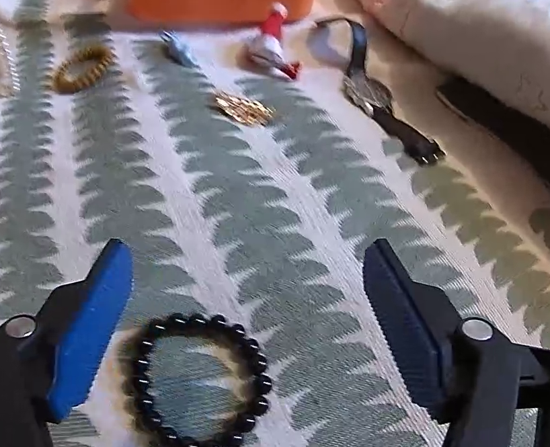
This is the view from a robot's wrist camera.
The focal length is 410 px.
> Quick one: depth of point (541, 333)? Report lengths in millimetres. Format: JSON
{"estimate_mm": 192}
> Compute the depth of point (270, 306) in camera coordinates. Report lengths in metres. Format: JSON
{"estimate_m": 0.20}
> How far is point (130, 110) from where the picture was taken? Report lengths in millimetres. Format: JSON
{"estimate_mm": 267}
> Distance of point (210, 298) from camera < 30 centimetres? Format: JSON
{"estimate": true}
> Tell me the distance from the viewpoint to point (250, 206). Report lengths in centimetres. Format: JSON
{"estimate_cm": 23}
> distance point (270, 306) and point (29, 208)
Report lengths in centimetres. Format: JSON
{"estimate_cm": 15}
